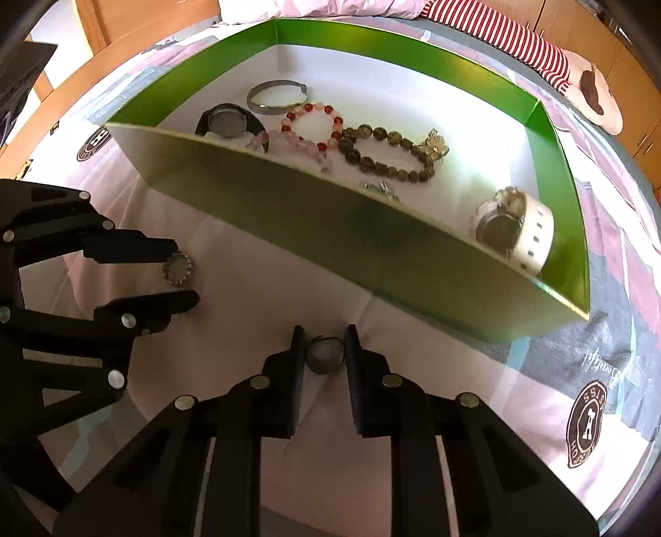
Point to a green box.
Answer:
(331, 219)

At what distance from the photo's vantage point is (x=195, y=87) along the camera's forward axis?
14.7cm

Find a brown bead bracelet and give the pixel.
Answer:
[388, 153]

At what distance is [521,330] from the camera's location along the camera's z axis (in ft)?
0.303

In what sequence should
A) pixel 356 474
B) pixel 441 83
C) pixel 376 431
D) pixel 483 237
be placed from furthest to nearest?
pixel 441 83, pixel 483 237, pixel 356 474, pixel 376 431

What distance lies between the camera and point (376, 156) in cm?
17.1

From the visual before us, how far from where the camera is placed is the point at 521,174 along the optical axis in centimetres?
15.2

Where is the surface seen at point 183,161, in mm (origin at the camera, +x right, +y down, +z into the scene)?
(-68, -52, 100)

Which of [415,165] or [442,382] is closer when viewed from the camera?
[442,382]

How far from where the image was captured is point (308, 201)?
8.8 cm

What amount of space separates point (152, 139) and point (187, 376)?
12.4 cm

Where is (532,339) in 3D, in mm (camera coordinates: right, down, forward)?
(138, 46, 124)

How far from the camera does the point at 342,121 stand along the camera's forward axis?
0.180 m

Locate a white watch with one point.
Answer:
(512, 231)

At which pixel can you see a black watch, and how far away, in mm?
[227, 122], 161 mm

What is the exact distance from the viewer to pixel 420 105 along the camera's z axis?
199mm

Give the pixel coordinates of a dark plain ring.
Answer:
(326, 356)

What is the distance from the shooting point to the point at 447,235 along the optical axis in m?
0.069

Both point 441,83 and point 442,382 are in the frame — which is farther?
point 441,83

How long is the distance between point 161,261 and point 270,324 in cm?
7.8

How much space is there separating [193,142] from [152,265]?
9.3 cm

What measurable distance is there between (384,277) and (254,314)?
2.70 inches

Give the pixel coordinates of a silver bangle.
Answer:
(277, 97)
